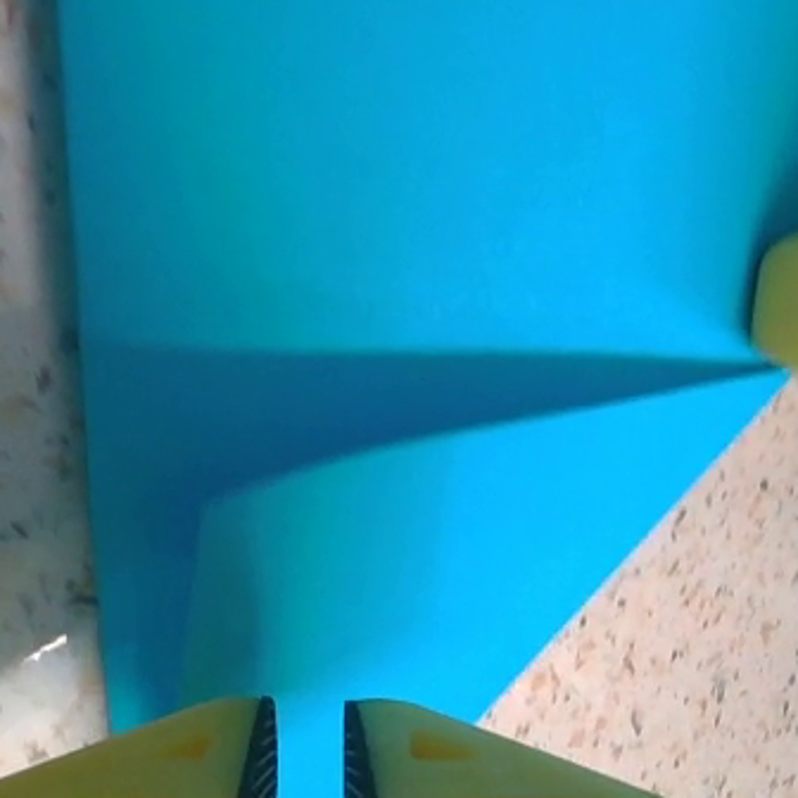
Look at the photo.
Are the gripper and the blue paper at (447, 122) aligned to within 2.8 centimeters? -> no
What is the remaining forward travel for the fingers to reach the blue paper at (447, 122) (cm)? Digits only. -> 3.9
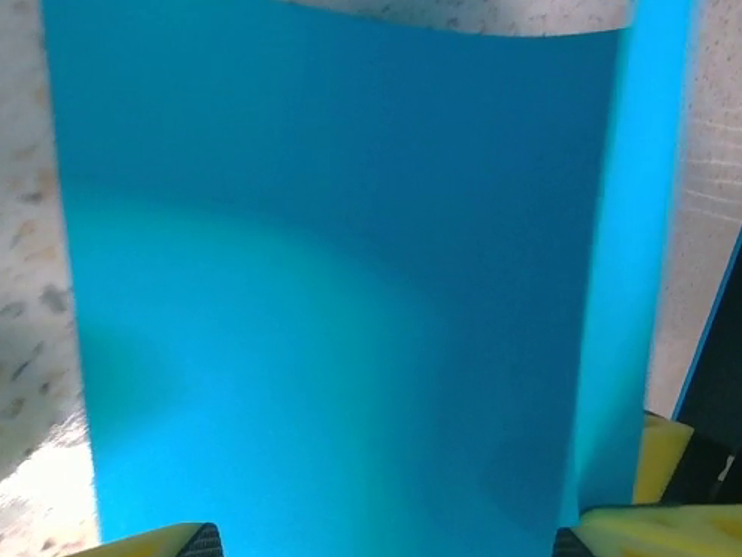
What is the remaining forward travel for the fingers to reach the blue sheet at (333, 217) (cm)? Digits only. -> 5.4
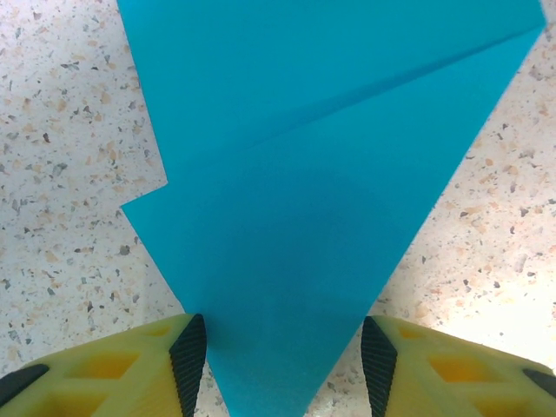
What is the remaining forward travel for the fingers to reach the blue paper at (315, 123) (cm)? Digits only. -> 3.6
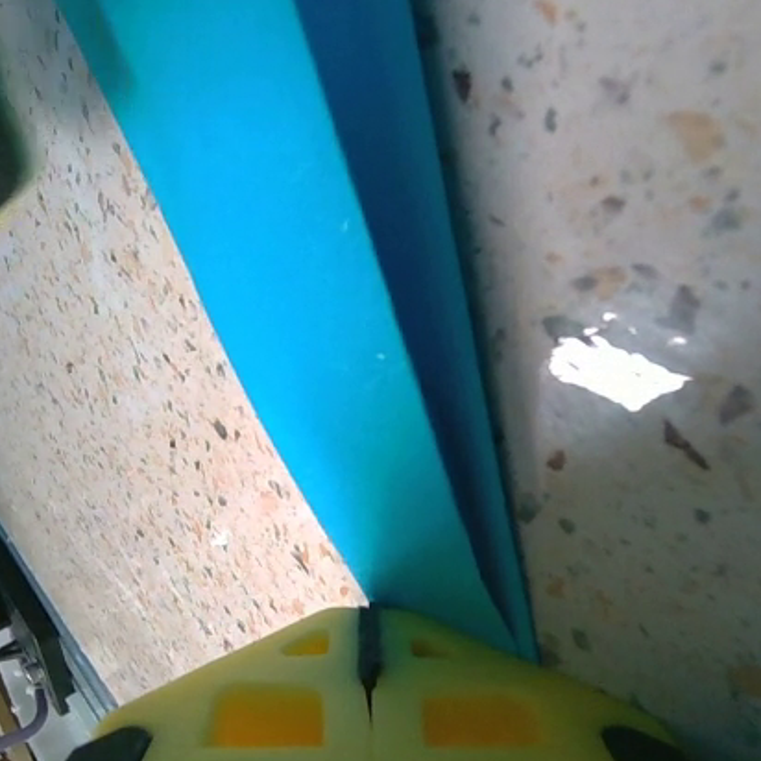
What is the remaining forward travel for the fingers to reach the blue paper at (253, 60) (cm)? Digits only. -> 0.5
